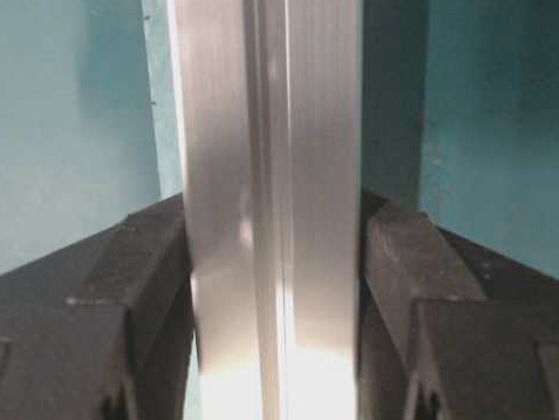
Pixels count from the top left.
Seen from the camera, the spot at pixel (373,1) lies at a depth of 166 millimetres.
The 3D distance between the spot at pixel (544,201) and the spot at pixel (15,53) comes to 129 millimetres.
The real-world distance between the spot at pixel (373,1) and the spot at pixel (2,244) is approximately 107 millimetres.
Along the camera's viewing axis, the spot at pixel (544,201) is 187 millimetres out.
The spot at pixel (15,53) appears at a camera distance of 169 millimetres.
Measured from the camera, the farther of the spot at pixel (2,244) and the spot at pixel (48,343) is the spot at pixel (2,244).
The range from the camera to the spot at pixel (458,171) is 183 millimetres.
